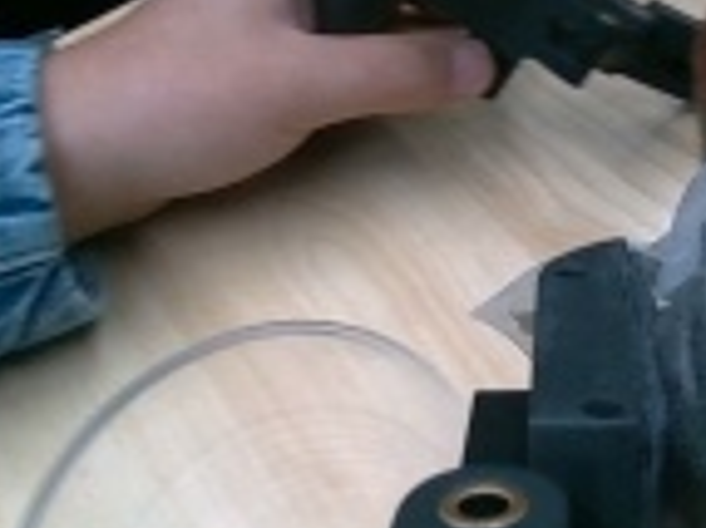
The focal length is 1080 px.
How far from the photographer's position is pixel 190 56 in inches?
11.75

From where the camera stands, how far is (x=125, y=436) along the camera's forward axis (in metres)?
0.30

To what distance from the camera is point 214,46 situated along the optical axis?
29.9 cm

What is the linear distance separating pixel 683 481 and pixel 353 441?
0.640 ft

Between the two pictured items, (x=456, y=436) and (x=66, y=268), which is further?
(x=66, y=268)

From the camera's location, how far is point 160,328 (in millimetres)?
323

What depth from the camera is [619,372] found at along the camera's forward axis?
8.0 cm

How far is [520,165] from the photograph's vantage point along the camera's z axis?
32.5 centimetres

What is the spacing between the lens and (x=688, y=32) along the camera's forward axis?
0.29 metres

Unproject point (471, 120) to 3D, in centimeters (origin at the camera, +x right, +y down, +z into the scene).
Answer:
(3.9, -4.6, 34.4)

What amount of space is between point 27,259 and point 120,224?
2.57 inches

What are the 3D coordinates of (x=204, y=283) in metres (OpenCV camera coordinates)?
(-0.041, 0.006, 0.329)

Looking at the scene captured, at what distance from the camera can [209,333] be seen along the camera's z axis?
0.32 m

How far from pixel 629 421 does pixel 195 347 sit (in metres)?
0.25

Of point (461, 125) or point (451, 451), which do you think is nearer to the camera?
point (451, 451)

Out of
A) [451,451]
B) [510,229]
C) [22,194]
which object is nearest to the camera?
[451,451]

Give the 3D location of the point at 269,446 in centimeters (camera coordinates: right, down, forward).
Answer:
(-2.0, 4.6, 28.5)

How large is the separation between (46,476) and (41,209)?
2.72 inches

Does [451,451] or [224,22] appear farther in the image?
[224,22]

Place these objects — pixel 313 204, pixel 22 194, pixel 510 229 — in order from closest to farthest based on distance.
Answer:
pixel 22 194, pixel 510 229, pixel 313 204

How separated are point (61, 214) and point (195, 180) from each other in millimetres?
35

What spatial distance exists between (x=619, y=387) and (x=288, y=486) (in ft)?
0.67

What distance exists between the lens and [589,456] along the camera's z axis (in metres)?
0.07
